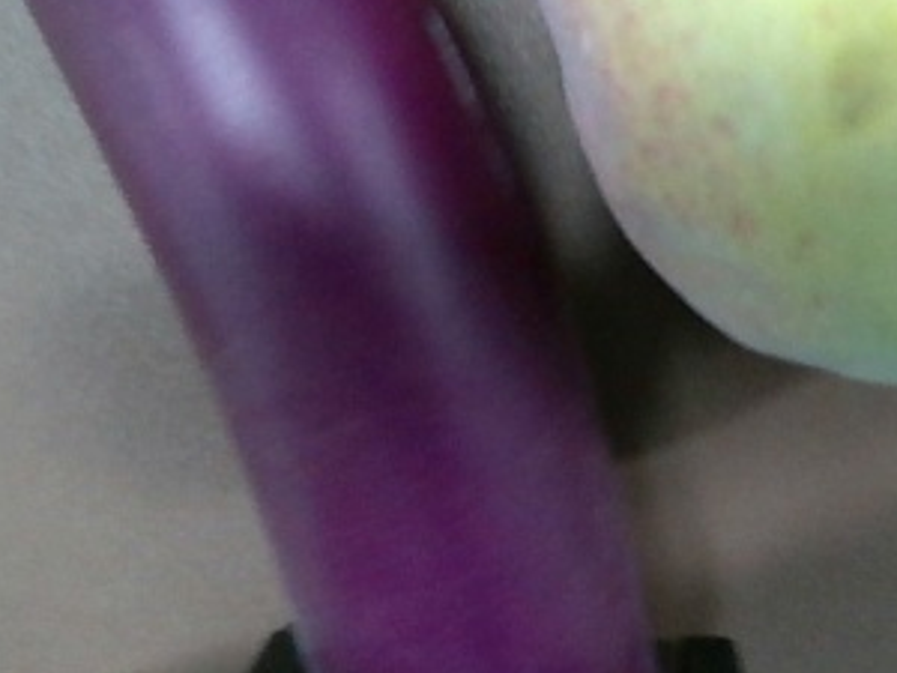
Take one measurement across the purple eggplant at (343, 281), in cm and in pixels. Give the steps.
True span: about 3.7 cm
Edges: (196, 341), (526, 208)
Span in the image = sqrt((526 - 196)^2 + (341 - 208)^2) = 356 px
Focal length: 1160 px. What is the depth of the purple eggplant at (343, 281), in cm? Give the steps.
Distance = focal length * true span / span in the image = 1160 * 3.7 / 356 = 12.1 cm
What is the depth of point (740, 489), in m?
0.153
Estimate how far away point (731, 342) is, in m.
0.151
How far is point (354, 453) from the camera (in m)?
0.117
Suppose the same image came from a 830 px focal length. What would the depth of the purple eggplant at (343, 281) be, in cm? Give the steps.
Distance = focal length * true span / span in the image = 830 * 3.7 / 356 = 8.6 cm
